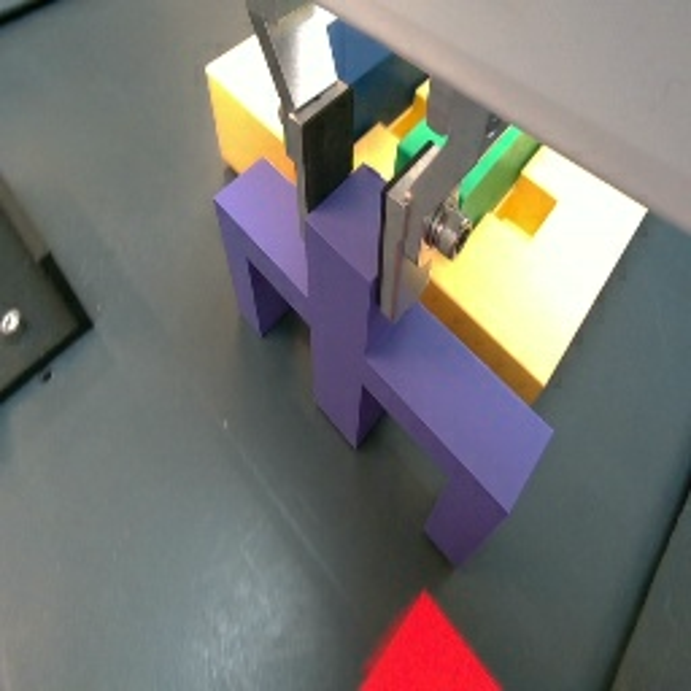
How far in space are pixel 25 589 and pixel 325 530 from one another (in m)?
0.134

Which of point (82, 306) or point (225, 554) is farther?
point (82, 306)

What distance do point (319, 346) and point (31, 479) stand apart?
0.491 feet

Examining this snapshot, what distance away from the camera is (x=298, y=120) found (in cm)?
13.4

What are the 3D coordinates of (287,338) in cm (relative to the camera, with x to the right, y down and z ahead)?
(-2.9, -0.3, 24.1)

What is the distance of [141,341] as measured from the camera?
237mm

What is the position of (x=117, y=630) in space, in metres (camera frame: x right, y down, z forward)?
(-0.095, 0.092, 0.179)

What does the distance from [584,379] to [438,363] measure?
120 mm

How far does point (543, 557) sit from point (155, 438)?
0.642ft

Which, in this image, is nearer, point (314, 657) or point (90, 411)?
point (314, 657)

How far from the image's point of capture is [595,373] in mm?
238

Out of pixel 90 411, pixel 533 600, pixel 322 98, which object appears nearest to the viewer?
pixel 322 98

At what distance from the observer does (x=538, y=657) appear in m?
0.181

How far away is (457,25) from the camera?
0.221 ft

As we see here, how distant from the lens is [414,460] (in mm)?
215

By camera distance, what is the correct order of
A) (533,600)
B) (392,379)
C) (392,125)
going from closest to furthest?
(392,379) < (533,600) < (392,125)

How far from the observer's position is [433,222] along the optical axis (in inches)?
4.73

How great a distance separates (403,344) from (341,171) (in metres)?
0.057

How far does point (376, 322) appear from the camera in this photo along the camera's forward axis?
0.530ft

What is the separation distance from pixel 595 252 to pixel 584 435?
7.3 centimetres

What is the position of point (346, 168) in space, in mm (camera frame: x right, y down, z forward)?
(3, -50, 159)

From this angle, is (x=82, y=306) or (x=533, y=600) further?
(x=82, y=306)

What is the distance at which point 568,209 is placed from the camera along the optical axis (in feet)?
0.704
